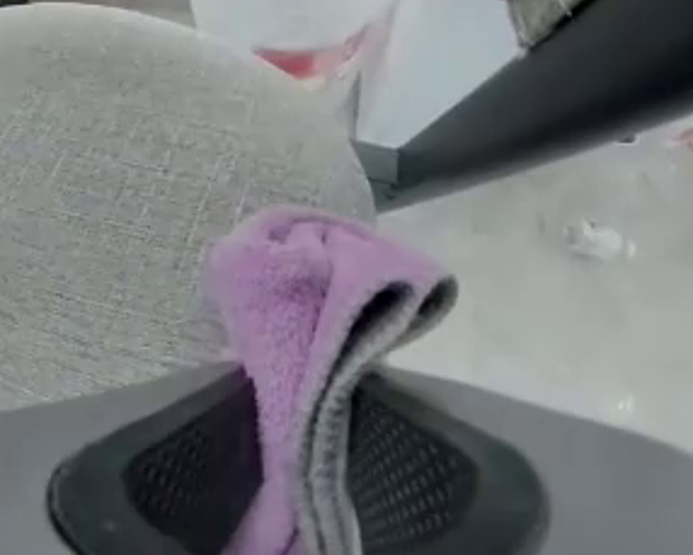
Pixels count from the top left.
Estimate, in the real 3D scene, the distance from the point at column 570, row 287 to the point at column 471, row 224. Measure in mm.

239 mm

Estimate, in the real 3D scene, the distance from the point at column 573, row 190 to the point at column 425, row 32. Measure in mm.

506 mm

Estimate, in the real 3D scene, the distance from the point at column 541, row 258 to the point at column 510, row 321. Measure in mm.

138 mm

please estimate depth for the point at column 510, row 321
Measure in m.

0.645 m

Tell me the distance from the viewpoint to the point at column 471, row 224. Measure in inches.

26.0 in

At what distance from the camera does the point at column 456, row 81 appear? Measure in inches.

18.5 in

